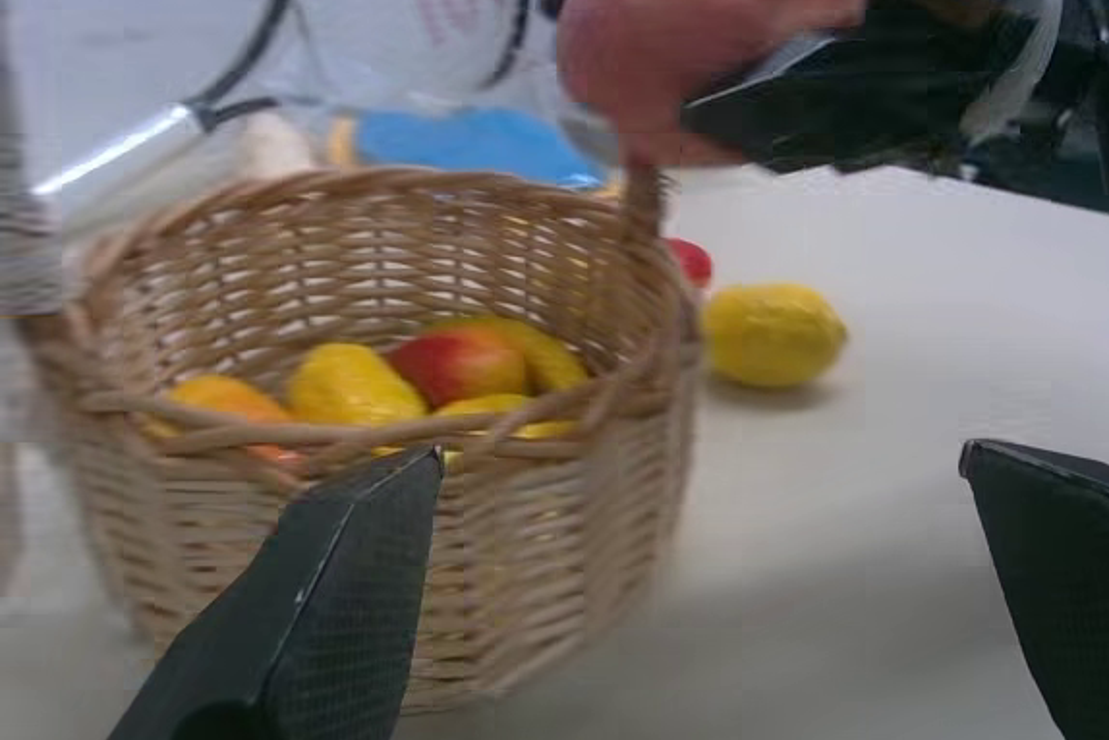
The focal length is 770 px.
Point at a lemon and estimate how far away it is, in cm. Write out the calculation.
Position in the image: (775, 335)
Endpoints: (775, 284), (775, 387)
Apparent size = 387 - 284 = 103 px
True size ≈ 5.3 cm
Distance = focal length × true size / apparent size = 770 × 5.3 / 103 = 39.6 cm
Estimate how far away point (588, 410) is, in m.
0.188
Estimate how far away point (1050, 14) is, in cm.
17.7
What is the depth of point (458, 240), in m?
0.329
